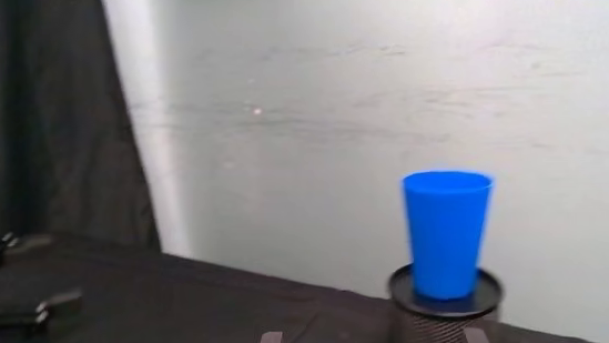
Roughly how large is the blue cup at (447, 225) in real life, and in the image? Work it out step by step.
Actual size: about 9.7 cm
Endpoints: (447, 171), (447, 299)
Apparent size = 299 - 171 = 128 px
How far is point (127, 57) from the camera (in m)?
0.937
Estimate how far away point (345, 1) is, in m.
0.725
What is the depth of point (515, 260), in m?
0.723
